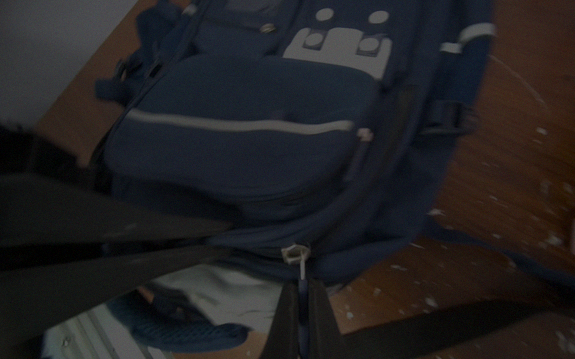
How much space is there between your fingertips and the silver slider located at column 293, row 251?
2.0 centimetres
